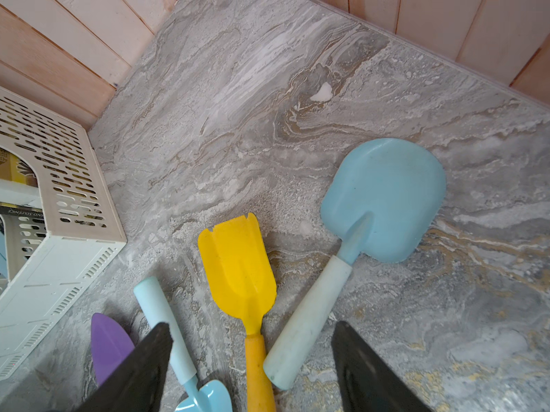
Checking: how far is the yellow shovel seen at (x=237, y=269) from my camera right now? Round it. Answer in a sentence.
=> The depth of the yellow shovel seen at (x=237, y=269) is 23 cm.
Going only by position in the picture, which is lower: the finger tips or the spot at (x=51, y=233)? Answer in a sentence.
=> The finger tips are lower in the picture.
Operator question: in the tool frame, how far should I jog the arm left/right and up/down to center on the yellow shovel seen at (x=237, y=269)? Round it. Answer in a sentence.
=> To line the gripper up with the yellow shovel seen at (x=237, y=269) in its own frame, it should move 2 cm left and 7 cm down.
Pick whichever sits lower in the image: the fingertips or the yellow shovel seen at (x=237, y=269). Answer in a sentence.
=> The fingertips are lower in the image.
